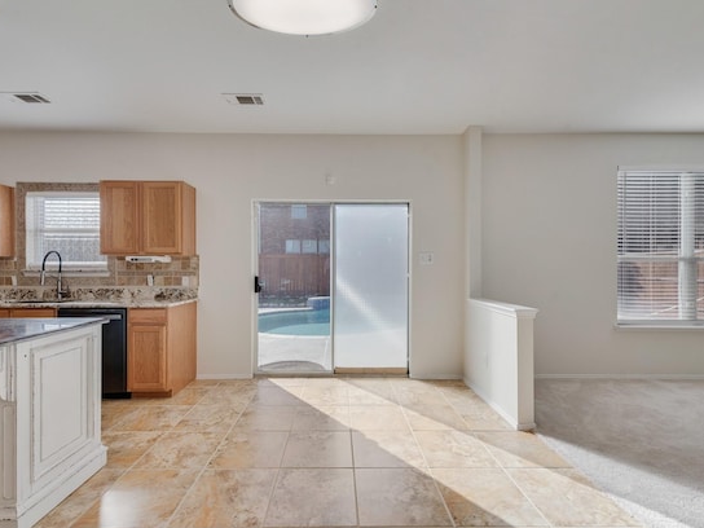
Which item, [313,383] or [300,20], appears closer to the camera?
[300,20]

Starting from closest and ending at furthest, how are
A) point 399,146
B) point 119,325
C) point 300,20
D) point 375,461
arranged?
point 300,20 → point 375,461 → point 119,325 → point 399,146

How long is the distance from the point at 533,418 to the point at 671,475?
2.88ft

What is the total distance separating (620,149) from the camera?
4575mm

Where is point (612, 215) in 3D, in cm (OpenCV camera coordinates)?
(284, -53, 454)

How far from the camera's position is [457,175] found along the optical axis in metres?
4.53

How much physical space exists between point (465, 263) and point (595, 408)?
1.76 meters

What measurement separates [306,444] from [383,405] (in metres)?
1.00

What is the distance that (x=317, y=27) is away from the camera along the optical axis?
2104 millimetres

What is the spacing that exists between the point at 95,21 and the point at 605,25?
302 centimetres

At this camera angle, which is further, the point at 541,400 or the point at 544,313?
the point at 544,313

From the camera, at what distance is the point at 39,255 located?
4.34 metres

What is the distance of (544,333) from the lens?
4.51 meters

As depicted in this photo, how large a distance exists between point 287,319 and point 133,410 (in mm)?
1787

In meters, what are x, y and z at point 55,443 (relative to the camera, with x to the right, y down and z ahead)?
(-1.55, 0.94, 2.08)

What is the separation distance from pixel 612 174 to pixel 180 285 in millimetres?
4870

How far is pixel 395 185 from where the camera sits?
4.52 metres

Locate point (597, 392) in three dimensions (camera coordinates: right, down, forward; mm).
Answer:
(2380, 1253, 4032)

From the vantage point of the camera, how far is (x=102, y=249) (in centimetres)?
401

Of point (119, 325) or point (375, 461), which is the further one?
point (119, 325)

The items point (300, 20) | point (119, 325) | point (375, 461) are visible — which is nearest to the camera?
point (300, 20)

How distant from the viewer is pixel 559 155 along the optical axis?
15.0 ft

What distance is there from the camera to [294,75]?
3080 mm
